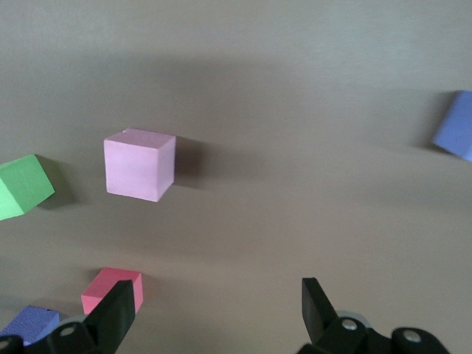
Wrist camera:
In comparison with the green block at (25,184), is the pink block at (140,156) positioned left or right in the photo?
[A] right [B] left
[A] right
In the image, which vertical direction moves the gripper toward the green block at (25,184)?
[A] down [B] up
[B] up
